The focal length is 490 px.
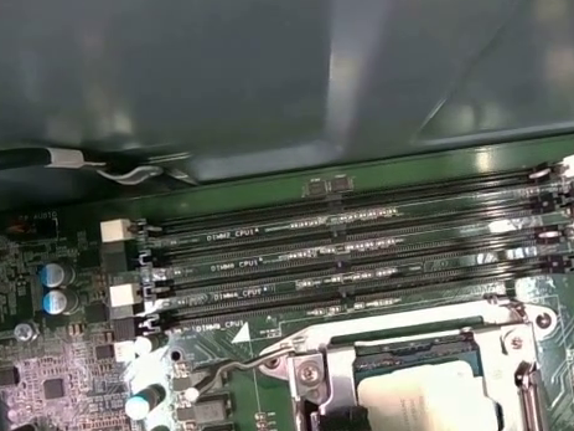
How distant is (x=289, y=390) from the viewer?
0.164 metres

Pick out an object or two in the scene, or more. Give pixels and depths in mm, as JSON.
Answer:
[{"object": "thin metal locking lever", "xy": [239, 365], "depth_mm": 165}, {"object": "cpu cover", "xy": [526, 394], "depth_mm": 154}]

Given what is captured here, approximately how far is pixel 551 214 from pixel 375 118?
7.5 cm

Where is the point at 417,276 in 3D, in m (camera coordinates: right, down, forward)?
(0.044, 0.021, 0.164)

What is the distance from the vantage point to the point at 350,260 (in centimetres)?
16.6

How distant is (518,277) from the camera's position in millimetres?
162

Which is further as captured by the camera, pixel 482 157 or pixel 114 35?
pixel 482 157

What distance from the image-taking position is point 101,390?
16.8cm

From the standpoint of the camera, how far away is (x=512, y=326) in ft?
0.516

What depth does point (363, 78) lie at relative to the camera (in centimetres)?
10.3

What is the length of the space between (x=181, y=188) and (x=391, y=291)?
8.0cm

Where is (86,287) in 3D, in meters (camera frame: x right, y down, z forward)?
(-0.069, 0.025, 0.172)

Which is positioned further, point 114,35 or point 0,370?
point 0,370

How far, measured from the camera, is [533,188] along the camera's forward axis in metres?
0.163

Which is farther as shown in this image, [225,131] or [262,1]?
[225,131]

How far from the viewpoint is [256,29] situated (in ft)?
0.261

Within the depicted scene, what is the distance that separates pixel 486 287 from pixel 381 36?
0.108m

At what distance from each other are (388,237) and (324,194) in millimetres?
26
